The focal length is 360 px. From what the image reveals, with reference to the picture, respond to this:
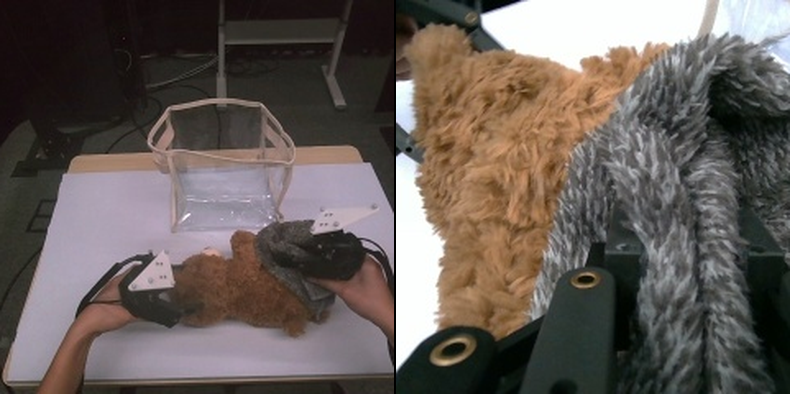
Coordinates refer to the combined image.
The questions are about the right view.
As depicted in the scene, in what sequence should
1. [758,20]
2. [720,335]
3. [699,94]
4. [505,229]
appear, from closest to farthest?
[720,335] → [699,94] → [505,229] → [758,20]

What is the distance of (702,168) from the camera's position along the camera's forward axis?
88mm

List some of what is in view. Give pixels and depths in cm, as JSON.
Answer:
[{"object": "grey furry garment", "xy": [787, 189], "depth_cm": 10.5}]

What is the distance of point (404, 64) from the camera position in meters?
0.26

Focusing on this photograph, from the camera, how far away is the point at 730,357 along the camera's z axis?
0.06 m

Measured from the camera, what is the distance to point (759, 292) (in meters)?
0.07

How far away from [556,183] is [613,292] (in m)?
0.10

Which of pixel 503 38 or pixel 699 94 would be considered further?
pixel 503 38

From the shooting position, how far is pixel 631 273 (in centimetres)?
7.5

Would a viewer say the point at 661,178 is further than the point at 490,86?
No

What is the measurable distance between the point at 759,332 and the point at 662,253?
2.5 centimetres

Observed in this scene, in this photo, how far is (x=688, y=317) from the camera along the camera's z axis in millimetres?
68

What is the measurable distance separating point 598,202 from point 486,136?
0.10m

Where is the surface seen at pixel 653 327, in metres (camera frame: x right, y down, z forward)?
(0.012, 0.026, 0.069)

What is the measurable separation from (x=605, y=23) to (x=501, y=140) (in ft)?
1.08

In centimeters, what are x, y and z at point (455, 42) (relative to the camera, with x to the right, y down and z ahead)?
(-7.2, -8.3, 20.1)

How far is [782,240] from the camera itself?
94 mm

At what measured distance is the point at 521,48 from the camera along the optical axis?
16.96 inches
